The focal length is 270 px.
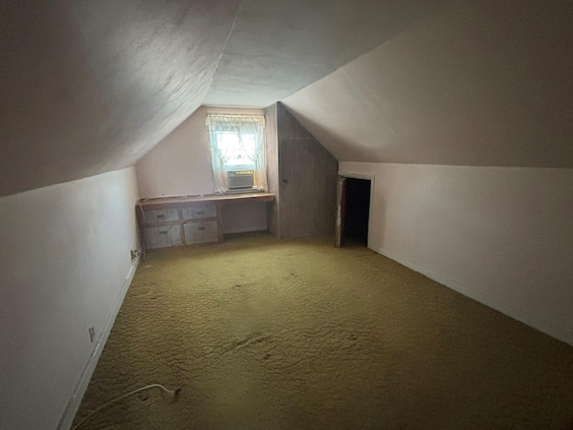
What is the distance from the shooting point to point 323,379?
1685 mm

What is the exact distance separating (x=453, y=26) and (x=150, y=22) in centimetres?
156

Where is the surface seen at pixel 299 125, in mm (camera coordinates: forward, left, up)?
(4272, -193, 1431)

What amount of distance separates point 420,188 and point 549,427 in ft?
7.50

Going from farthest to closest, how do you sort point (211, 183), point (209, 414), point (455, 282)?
point (211, 183)
point (455, 282)
point (209, 414)

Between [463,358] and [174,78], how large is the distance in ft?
8.75

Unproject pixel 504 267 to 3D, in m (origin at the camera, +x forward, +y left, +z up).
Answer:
(2.41, -1.89, -0.46)

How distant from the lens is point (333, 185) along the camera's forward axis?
4682 millimetres

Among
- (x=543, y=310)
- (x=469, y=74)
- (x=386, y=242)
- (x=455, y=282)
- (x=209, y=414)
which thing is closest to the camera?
(x=209, y=414)

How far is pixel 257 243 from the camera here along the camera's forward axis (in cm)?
440

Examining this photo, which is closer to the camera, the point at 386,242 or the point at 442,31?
the point at 442,31

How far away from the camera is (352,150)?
3936 mm

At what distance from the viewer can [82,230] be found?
1803 millimetres

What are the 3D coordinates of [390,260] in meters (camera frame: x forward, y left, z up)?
(3.69, -1.41, -0.62)

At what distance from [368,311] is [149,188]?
3.76 metres

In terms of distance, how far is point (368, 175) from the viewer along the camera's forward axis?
4.01 metres

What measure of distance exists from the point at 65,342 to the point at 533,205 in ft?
11.0

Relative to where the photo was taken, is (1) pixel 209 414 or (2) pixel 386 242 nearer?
(1) pixel 209 414

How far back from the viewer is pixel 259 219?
5.09m

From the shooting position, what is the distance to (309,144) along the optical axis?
14.4ft

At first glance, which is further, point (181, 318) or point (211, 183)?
point (211, 183)

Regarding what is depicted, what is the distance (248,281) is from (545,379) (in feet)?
8.01

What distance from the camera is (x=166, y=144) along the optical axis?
428 centimetres
